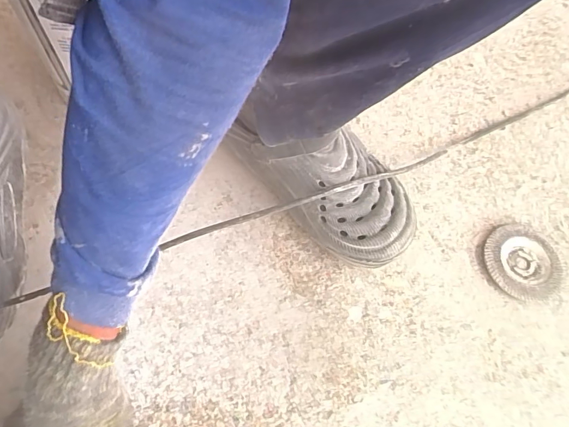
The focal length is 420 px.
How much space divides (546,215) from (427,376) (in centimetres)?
27.4

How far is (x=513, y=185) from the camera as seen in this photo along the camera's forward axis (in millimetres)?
572

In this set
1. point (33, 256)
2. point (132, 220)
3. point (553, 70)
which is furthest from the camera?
point (553, 70)

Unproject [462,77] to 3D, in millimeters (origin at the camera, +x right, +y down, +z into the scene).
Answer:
(269, -206, 651)

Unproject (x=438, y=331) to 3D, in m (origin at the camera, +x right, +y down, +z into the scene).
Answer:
(0.168, 0.128, 0.462)

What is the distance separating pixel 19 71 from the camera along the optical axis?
0.610 metres

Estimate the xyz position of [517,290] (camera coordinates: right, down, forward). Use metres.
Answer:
(0.264, 0.087, 0.482)

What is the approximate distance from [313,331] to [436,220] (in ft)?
0.695

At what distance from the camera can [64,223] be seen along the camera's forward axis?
0.271m

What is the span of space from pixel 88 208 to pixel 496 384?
1.395 feet

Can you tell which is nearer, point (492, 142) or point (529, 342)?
point (529, 342)

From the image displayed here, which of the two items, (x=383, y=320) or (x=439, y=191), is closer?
(x=383, y=320)

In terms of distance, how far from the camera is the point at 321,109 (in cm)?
37.7

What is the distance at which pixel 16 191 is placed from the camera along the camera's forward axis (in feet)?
1.507

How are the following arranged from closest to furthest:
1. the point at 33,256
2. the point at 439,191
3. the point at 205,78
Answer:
the point at 205,78, the point at 33,256, the point at 439,191

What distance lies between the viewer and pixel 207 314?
0.461 meters

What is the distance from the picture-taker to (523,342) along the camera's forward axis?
460mm

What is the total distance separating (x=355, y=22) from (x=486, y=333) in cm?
36.2

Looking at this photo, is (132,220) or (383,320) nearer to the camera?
(132,220)

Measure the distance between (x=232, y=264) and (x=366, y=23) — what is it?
306 mm

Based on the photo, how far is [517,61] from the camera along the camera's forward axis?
2.271 ft

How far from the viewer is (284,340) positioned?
452 mm

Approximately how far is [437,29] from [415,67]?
0.034m
